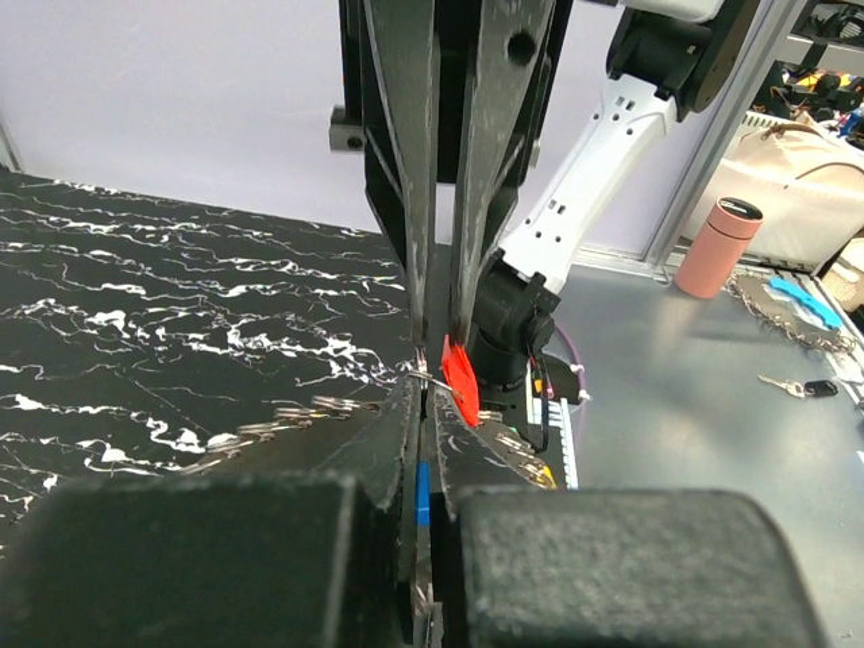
If the red key at (x=456, y=367) slid steadily rightward across the picture while the pink bottle at (x=731, y=228) stayed put, would their side-to-side gap shrink at first?
(A) no (B) yes

B

When a scanner sweeps this picture from top to bottom, does it reach the red key at (x=456, y=367) later than the pink bottle at (x=731, y=228)?
(A) no (B) yes

B

If the pink bottle at (x=731, y=228) were packed so it is in the same image column as the red key at (x=456, y=367), would that mean pushing it left?
(A) no (B) yes

B

Sorting by position in the frame with the highest in the image listed first, which of the pink bottle at (x=731, y=228) or the red key at (x=456, y=367) comes first?
(A) the red key (B) the pink bottle

B

